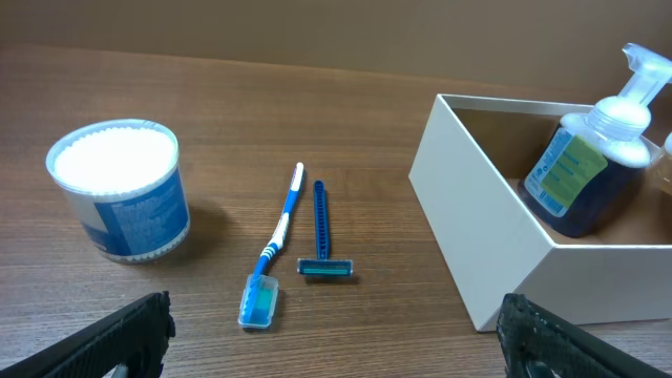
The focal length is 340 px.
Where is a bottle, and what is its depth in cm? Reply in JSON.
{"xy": [595, 158], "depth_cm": 30.1}
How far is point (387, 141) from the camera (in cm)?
44.4
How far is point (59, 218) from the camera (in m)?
0.29
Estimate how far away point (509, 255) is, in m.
0.22
